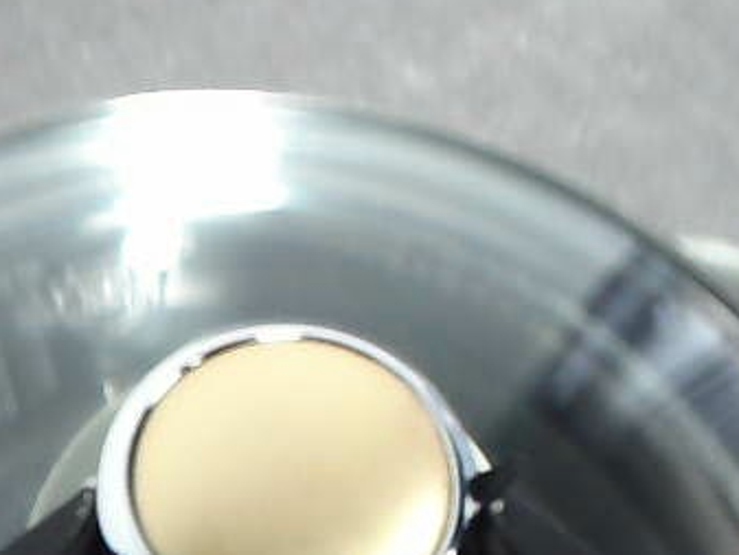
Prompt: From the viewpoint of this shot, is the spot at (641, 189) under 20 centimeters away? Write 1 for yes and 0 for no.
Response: 0

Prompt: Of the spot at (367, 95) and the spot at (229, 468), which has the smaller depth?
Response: spot at (229, 468)

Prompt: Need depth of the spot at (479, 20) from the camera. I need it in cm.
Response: 46.5

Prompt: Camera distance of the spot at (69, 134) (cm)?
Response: 21.7

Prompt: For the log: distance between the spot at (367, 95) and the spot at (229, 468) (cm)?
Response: 33.4

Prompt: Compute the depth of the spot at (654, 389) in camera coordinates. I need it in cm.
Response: 21.4

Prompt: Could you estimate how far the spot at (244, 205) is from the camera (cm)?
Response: 22.3

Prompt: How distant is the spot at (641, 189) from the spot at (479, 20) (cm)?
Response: 11.1

